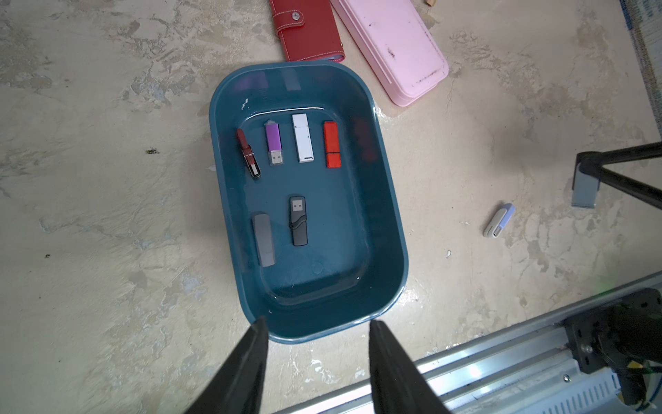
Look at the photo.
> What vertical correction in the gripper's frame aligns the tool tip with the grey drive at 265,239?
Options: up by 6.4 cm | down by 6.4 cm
down by 6.4 cm
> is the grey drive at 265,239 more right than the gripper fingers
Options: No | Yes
No
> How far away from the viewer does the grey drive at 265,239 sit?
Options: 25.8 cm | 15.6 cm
25.8 cm
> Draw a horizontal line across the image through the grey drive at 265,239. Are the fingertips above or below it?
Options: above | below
below
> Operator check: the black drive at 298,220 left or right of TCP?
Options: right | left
left
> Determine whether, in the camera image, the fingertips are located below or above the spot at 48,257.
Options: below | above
below
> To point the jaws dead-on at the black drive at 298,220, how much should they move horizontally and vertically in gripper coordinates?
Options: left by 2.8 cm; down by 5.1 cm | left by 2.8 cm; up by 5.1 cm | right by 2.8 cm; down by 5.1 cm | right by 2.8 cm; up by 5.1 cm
left by 2.8 cm; down by 5.1 cm
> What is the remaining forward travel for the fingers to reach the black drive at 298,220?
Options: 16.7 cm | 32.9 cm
16.7 cm
